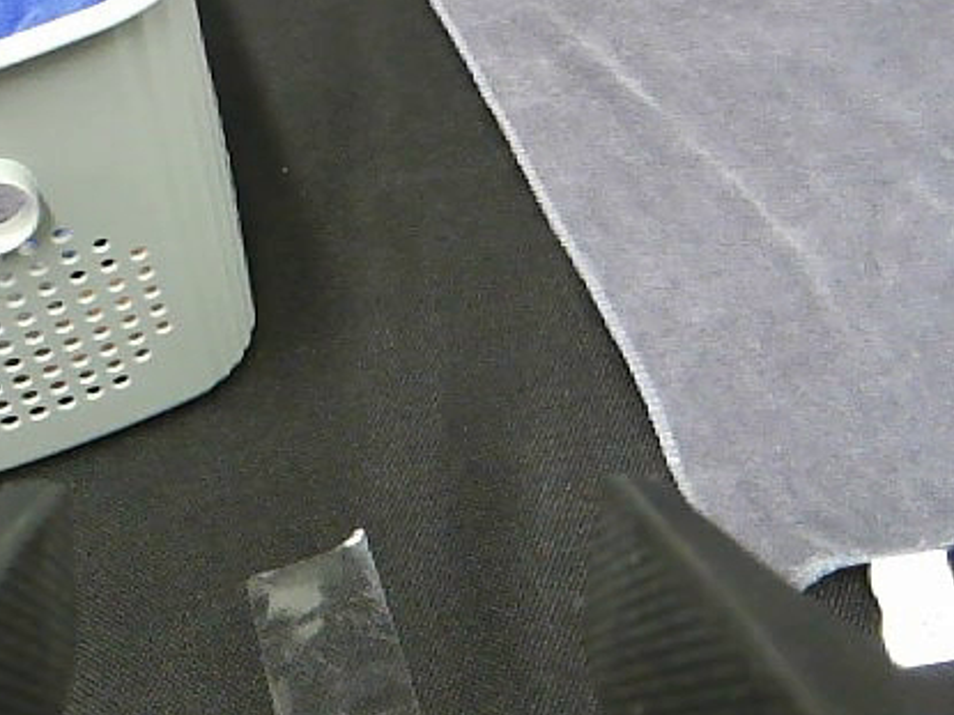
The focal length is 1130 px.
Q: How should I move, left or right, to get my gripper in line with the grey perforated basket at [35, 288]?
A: left
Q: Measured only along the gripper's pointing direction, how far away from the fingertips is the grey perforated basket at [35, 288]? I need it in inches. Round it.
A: 9
